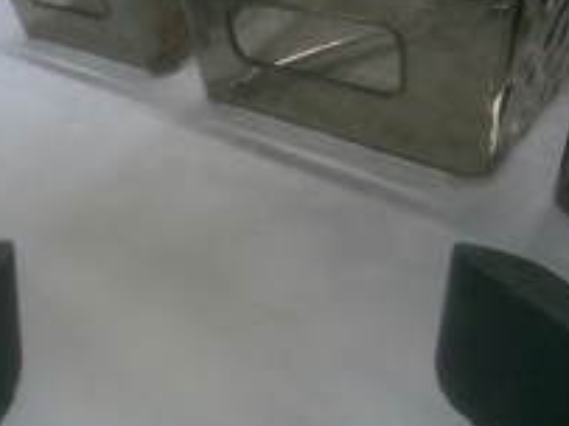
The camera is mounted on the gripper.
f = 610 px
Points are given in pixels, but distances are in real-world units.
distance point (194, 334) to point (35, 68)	24.8 cm
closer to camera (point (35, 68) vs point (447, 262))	point (447, 262)
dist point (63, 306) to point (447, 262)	14.6 cm
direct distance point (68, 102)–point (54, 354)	17.7 cm
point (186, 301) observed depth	22.8 cm
